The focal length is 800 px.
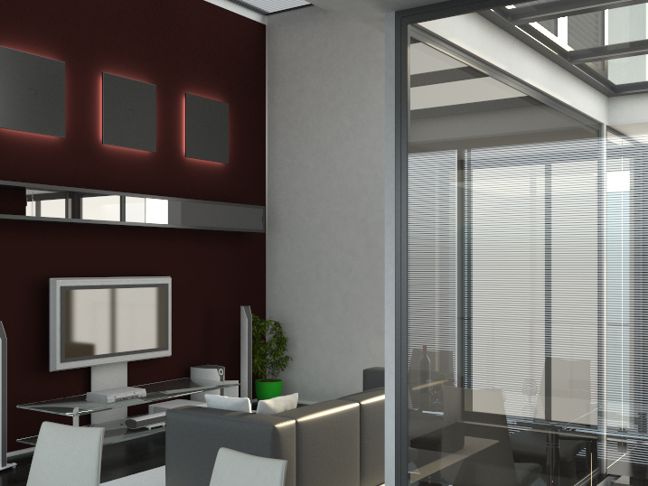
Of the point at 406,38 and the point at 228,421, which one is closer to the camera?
the point at 406,38

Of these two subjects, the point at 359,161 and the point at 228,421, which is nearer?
the point at 228,421

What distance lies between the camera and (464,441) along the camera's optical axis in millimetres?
3256

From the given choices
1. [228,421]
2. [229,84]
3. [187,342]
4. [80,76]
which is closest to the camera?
[228,421]

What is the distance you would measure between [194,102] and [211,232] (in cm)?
141

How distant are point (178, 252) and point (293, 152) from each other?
1.95 metres

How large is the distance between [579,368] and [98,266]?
548cm

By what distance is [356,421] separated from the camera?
5485 mm

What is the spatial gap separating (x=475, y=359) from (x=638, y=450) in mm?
691

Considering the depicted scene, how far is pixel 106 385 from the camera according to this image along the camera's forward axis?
7.48 meters

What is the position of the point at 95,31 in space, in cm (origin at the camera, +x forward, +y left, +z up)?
(756, 214, 199)

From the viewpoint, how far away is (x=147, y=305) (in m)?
7.77

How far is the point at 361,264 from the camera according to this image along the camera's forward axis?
887 centimetres

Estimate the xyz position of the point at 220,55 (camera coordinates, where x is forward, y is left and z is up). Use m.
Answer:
(9.02, 1.16, 2.09)

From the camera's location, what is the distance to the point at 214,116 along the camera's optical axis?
883 centimetres

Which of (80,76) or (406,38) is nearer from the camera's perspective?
(406,38)

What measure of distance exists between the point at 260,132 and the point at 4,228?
3.66 m

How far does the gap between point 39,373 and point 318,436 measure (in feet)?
10.1

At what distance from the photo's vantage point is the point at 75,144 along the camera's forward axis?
7342mm

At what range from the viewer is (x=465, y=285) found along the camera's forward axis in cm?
327

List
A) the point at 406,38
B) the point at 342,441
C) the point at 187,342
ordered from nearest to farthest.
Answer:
the point at 406,38 → the point at 342,441 → the point at 187,342

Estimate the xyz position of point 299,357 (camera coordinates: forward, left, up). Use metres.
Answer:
(9.32, 0.29, -1.34)

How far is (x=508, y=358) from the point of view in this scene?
3160mm
